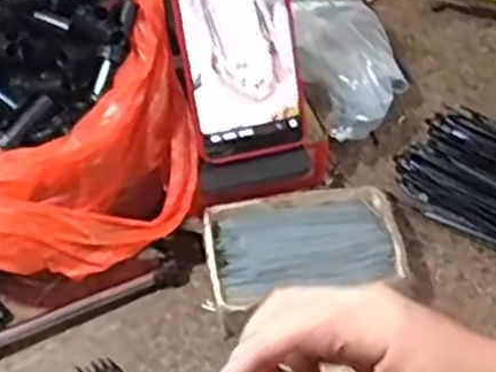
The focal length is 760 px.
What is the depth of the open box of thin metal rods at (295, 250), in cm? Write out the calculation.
Edges: (206, 263), (399, 228)
Physical size ≈ 13.5 cm
Size in pixels = √((399 − 206)² + (263 − 228)²) = 196 px
Distance from the camera = focal length × physical size / size in pixels = 760 × 13.5 / 196 = 52.3 cm
